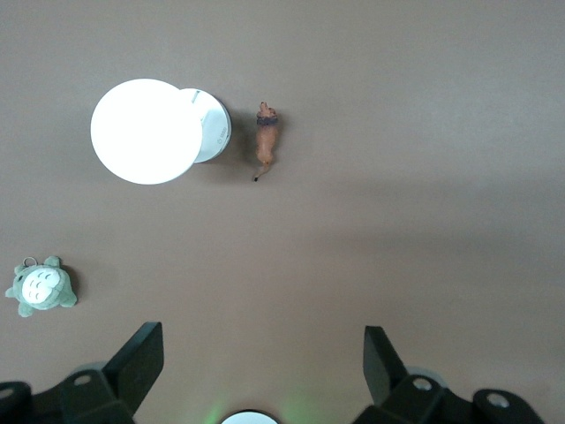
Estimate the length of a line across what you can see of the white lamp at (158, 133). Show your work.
Real size ~ 11.2 cm
Edges: (147, 183), (170, 84)
Apparent size = sqrt((170 - 147)**2 + (183 - 84)**2) = 102 px
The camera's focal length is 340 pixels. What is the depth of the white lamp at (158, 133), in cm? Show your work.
Depth = focal length * real size / apparent size = 340 * 11.2 / 102 = 37.3 cm
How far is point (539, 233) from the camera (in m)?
0.63
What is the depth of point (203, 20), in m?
0.55
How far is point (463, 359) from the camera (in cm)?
68.5
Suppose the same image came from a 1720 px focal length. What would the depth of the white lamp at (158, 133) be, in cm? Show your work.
Depth = focal length * real size / apparent size = 1720 * 11.2 / 102 = 188.9 cm
